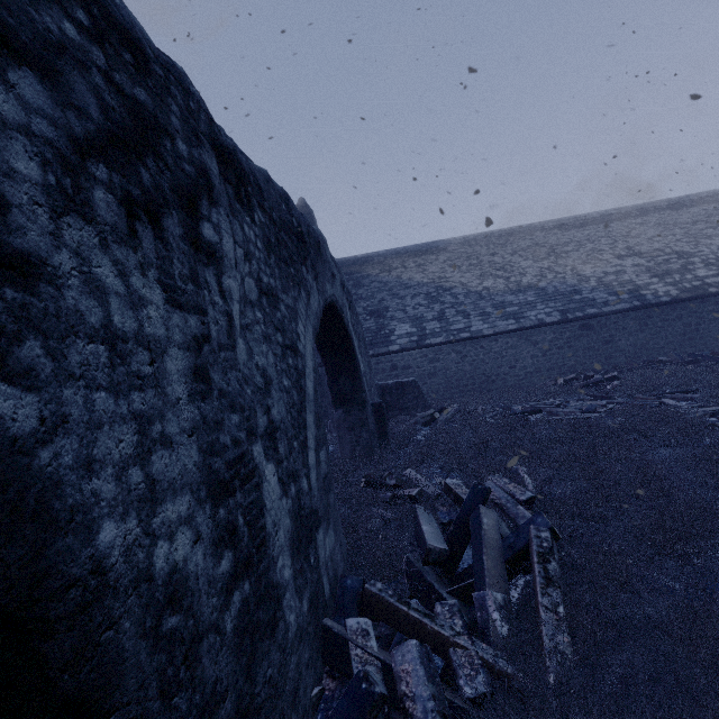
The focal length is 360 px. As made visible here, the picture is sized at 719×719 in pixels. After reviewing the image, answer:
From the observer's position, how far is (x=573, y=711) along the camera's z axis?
1.96 meters

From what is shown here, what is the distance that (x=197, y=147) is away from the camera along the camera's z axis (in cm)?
196

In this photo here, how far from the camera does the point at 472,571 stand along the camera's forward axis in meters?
3.61

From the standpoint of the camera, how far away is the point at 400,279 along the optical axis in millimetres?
19297

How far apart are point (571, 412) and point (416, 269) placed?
1217 centimetres

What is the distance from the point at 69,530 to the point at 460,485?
484cm

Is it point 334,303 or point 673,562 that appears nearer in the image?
point 673,562

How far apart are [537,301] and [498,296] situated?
1708mm

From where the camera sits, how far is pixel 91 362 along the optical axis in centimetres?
102

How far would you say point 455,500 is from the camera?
15.9 feet

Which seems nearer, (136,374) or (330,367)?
(136,374)

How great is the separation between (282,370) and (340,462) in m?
5.84

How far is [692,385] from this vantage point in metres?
9.91

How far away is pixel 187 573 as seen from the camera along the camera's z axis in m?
1.26

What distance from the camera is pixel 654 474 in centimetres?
479

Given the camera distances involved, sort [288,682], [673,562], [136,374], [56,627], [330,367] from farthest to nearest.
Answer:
[330,367]
[673,562]
[288,682]
[136,374]
[56,627]

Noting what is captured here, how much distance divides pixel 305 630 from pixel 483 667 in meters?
1.20

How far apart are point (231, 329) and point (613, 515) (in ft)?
14.5

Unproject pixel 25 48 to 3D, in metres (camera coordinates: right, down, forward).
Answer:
(-0.94, -0.88, 1.01)

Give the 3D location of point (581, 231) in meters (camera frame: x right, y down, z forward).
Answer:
(12.70, -7.30, 20.58)

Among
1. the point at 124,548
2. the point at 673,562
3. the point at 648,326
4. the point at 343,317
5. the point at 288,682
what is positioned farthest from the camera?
the point at 648,326

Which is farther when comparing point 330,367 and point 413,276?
point 413,276

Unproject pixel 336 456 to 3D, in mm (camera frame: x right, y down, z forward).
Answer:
(-555, 2342, 8664)
